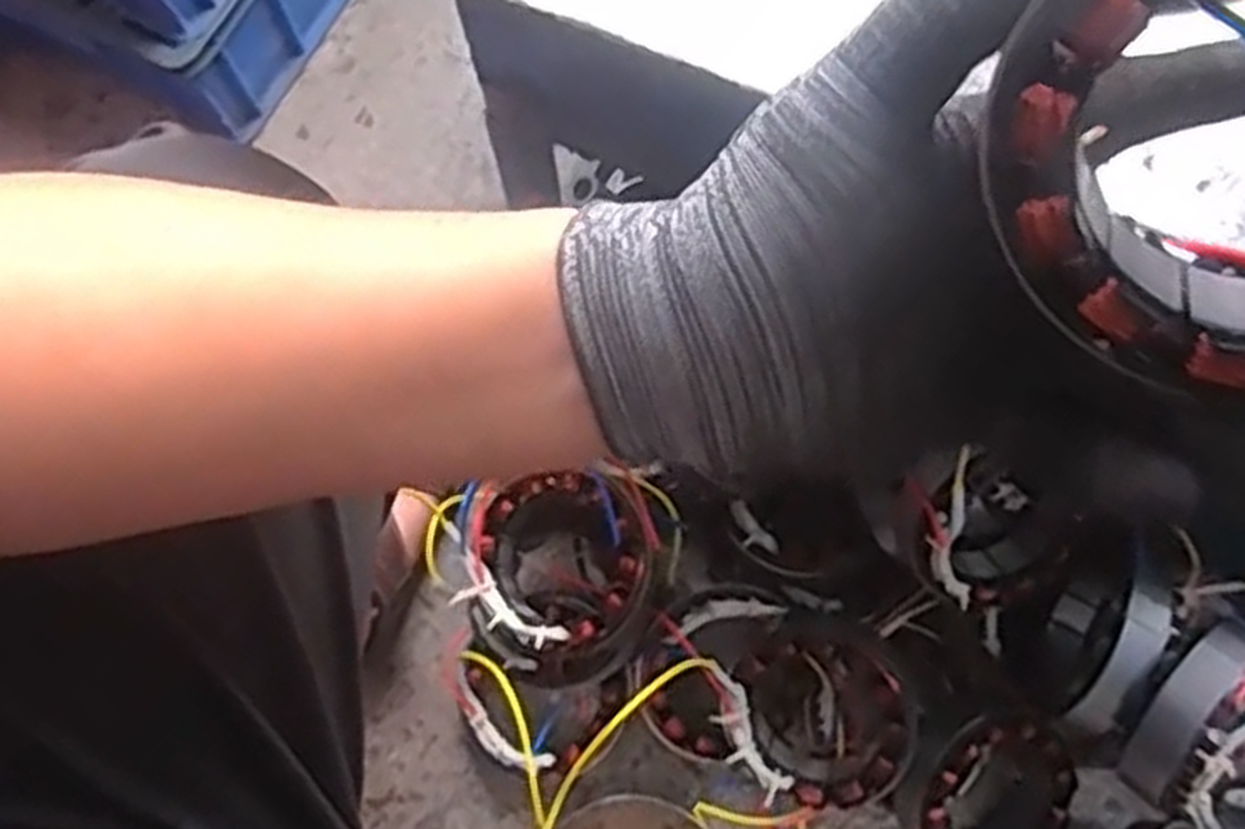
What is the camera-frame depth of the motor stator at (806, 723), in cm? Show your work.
Edges: (787, 614), (867, 803)
Physical size across the view ≈ 13.1 cm
Size in the image = sqrt((867 - 787)^2 + (803 - 614)^2) = 205 px
Focal length ≈ 1140 px
Distance from the camera = focal length * physical size / size in the image = 1140 * 13.1 / 205 = 72.8 cm
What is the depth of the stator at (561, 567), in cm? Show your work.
Edges: (564, 473), (564, 686)
Physical size across the view ≈ 14.0 cm
Size in the image = 686 - 473 = 213 px
Distance from the camera = focal length * physical size / size in the image = 1140 * 14.0 / 213 = 74.9 cm
